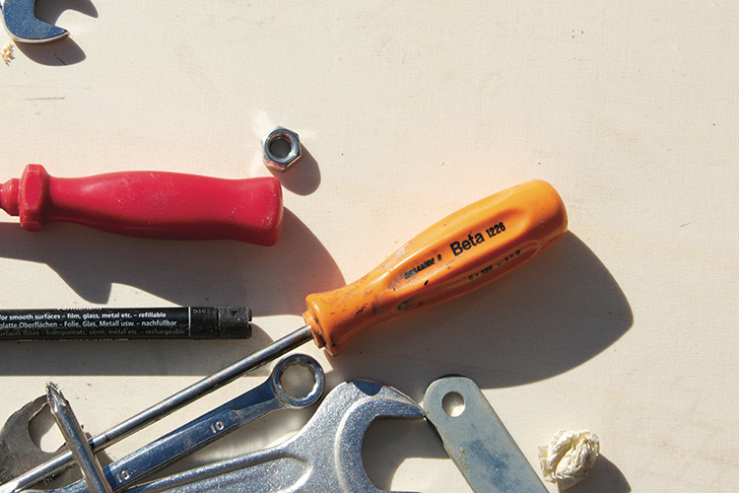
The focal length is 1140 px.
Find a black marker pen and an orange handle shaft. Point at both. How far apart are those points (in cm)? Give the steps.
Black marker pen: pixel (30, 323), depth: about 36.2 cm
Orange handle shaft: pixel (442, 263), depth: about 35.3 cm
Difference in the image plane: about 13.1 cm
Depth difference = 36.2 - 35.3 = 0.9 cm
Straight-line distance = sqrt(difference in the image plane^2 + depth difference^2) = sqrt(13.1^2 + 0.9^2) = 13.1 cm
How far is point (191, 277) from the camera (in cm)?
37.8
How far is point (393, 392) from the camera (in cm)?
36.6
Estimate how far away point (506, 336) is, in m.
0.378
